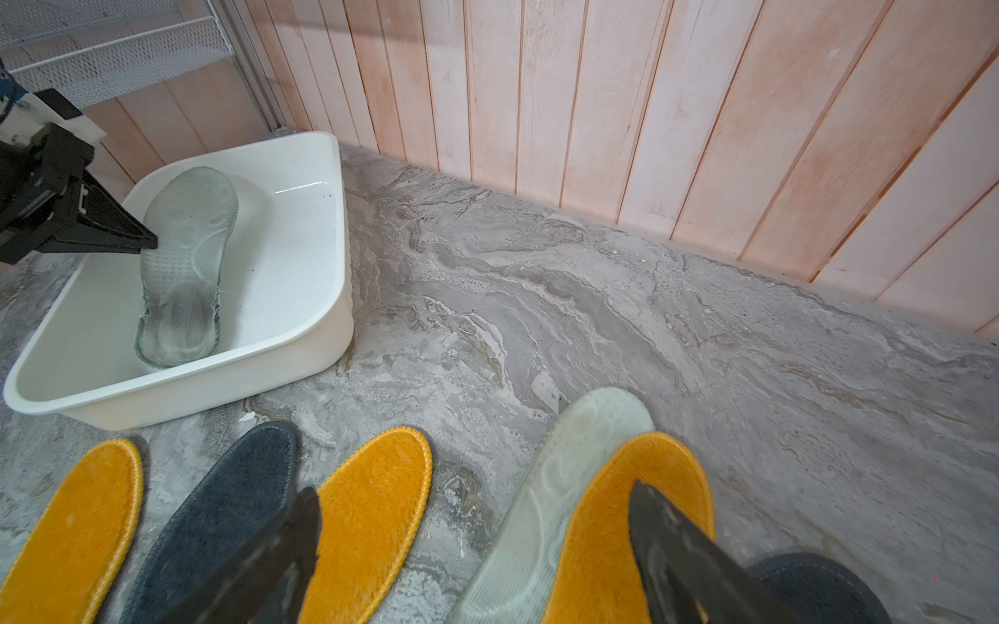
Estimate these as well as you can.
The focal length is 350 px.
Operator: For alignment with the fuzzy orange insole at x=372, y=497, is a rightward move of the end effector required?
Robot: nope
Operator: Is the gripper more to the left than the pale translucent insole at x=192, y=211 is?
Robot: nope
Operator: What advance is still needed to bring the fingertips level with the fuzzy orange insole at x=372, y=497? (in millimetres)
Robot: about 100 mm
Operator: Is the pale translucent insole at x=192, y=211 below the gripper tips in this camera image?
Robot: nope
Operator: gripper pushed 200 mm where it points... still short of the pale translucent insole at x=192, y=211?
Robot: yep
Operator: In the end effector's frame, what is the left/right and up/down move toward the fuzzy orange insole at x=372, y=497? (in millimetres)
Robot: left 76 mm; down 132 mm
